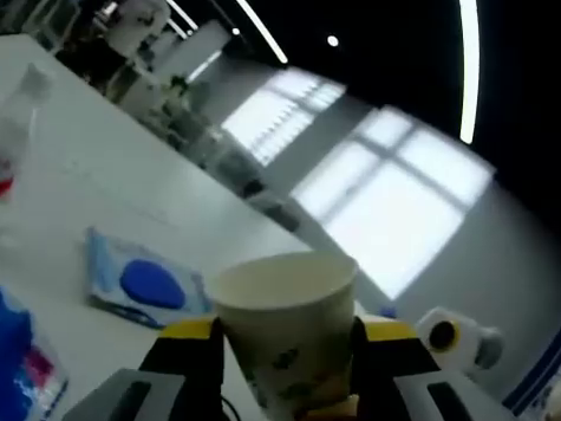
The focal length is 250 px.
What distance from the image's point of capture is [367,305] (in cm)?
209.0

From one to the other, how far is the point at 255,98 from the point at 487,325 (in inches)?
186.59

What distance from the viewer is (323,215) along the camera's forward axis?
272.4 centimetres

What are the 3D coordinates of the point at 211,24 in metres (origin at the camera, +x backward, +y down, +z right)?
(-4.203, -4.027, -1.515)

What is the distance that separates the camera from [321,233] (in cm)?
264.1

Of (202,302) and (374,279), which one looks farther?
(374,279)

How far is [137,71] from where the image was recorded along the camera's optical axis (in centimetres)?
220.3

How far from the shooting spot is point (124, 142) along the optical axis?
605mm

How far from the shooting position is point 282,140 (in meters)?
3.504

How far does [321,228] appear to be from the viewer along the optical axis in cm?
266.7

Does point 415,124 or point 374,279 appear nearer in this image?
point 374,279

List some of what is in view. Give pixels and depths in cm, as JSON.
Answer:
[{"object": "cup", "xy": [281, 330], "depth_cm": 7.9}, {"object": "blue pouch", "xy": [143, 283], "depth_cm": 28.7}]

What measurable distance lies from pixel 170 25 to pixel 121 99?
10.991 ft

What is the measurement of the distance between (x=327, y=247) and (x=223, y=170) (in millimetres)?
1326

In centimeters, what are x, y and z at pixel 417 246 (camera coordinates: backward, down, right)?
(-207.8, 33.6, 127.5)

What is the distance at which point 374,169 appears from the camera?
2630mm

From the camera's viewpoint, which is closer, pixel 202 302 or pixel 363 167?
pixel 202 302

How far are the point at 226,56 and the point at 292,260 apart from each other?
6.176m
